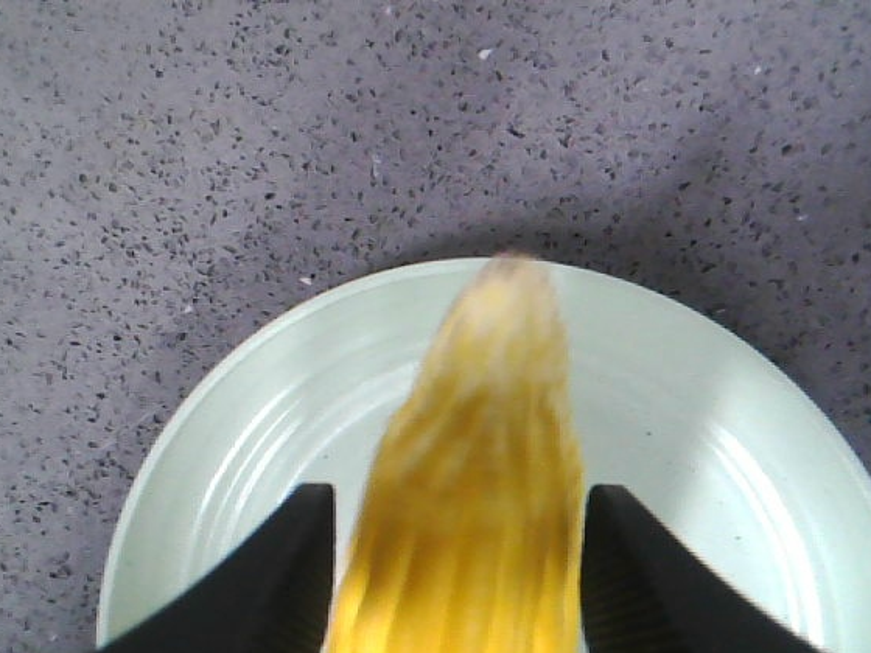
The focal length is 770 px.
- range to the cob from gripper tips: 1.2 centimeters.
